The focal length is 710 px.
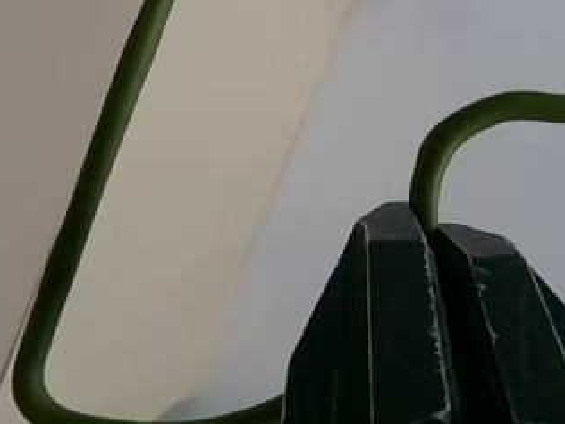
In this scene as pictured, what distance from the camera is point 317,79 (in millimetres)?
704

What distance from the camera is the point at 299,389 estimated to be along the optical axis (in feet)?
0.219

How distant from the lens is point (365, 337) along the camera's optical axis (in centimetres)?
6.6

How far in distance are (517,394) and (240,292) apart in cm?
68.9

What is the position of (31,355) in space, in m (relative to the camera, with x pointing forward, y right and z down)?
(0.113, -0.037, 0.022)

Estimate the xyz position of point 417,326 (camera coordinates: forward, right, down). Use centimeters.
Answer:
(6.6, 1.3, 1.1)

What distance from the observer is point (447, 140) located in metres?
0.099

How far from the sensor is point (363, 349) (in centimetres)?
6.5

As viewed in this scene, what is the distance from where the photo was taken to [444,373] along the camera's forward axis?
2.44 inches

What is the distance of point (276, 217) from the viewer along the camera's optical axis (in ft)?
2.387

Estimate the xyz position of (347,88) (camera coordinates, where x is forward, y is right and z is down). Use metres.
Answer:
(0.697, 0.066, -0.122)

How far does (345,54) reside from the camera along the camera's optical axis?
0.696m

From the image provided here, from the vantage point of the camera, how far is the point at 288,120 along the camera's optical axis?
66.3 cm
